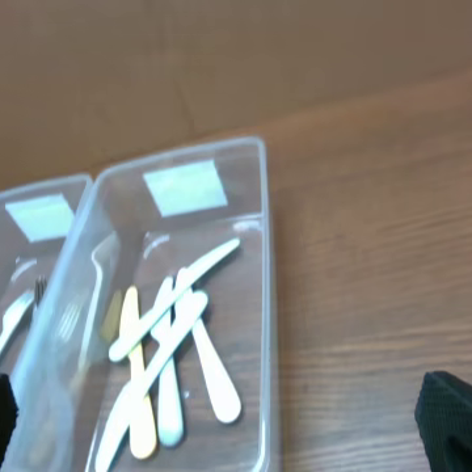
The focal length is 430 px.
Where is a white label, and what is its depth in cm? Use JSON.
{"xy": [186, 189], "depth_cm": 47.4}
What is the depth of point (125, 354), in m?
0.401
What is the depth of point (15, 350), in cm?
46.4
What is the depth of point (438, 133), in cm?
48.9
